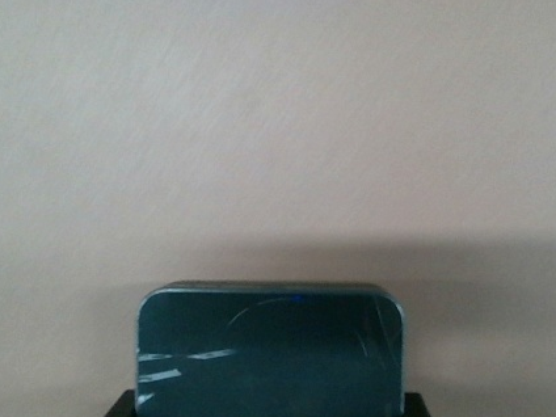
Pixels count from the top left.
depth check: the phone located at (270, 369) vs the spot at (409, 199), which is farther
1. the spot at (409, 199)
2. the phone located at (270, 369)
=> 1
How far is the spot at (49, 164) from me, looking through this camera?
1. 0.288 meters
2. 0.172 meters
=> 2
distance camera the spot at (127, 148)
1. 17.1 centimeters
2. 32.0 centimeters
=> 1
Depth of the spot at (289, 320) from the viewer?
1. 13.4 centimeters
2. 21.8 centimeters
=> 1
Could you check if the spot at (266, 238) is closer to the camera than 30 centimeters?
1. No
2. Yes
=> 2
